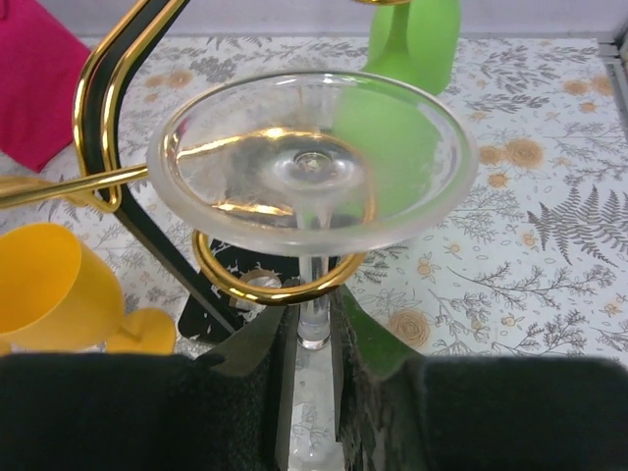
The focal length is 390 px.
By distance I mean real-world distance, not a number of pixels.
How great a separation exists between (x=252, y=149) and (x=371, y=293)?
0.296 meters

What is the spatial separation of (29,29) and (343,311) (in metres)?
0.654

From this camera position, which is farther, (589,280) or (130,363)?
(589,280)

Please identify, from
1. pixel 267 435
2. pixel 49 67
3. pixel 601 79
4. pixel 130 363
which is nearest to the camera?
pixel 130 363

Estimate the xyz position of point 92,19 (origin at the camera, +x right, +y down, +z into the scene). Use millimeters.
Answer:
(-410, -403, 692)

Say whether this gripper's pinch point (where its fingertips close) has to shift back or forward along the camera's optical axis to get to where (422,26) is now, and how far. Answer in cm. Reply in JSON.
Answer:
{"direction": "forward", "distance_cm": 15.1}

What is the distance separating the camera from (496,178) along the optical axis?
44.9cm

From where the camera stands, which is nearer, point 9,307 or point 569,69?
point 9,307

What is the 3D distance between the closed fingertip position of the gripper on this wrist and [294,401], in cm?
23.3

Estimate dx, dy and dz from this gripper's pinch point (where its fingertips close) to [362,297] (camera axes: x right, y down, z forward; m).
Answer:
(0.047, 0.041, 0.245)

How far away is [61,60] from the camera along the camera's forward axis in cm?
55.5

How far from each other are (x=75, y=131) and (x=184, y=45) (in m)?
0.577

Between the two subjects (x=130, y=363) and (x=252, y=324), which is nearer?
(x=130, y=363)

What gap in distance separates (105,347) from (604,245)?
1.732 feet

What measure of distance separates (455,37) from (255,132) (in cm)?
28.6

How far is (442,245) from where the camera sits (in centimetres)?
41.3

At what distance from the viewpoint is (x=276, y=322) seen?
0.100 m

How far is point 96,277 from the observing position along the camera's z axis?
0.266m

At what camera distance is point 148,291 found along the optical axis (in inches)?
16.68

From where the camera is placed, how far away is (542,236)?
40.6cm

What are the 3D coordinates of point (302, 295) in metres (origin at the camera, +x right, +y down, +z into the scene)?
(-0.004, 0.017, 0.117)

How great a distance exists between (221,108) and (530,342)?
352 mm

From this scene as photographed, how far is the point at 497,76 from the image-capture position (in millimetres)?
532

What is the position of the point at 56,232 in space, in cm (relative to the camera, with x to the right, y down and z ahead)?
(-18.8, -0.6, 27.4)

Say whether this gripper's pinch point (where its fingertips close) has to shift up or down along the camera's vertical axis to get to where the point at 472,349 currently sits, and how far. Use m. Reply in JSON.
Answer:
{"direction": "down", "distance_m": 0.084}

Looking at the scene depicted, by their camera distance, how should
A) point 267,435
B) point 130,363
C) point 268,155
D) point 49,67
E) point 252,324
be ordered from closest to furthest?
1. point 130,363
2. point 267,435
3. point 252,324
4. point 268,155
5. point 49,67

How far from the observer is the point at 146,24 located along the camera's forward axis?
0.570 feet
